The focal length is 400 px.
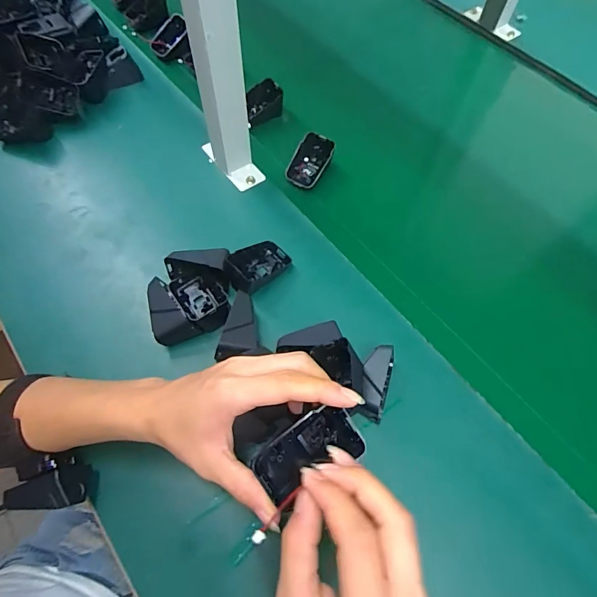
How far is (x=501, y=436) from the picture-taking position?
1.269 ft

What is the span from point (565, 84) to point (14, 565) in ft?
3.329

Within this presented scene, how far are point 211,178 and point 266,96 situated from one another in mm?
159

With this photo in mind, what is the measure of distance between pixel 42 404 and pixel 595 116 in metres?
0.819

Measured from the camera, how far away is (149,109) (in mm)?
587

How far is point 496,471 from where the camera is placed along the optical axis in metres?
0.377

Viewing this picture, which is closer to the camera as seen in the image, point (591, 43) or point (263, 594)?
point (263, 594)

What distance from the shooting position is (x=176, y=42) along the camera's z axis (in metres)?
0.632

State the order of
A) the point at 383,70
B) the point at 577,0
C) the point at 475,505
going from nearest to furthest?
the point at 475,505, the point at 383,70, the point at 577,0

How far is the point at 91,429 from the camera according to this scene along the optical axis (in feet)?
1.006

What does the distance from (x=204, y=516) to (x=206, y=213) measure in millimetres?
343

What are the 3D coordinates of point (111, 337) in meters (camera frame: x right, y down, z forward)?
(-0.201, 0.042, 0.431)

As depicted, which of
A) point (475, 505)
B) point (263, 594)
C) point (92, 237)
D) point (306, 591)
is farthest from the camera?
point (92, 237)

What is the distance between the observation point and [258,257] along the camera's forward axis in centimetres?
47.0

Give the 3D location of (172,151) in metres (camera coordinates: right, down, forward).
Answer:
(-0.176, -0.205, 0.559)

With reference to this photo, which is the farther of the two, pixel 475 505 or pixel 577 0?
pixel 577 0

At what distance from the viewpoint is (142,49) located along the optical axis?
64.2 cm

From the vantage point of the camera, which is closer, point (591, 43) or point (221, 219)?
point (221, 219)

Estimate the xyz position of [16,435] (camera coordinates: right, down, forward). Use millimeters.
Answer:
(-220, 107, 313)

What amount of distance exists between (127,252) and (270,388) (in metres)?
0.307

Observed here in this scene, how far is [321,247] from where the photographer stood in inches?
19.18

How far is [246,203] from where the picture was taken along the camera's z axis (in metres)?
0.520

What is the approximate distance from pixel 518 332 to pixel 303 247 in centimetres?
31.8
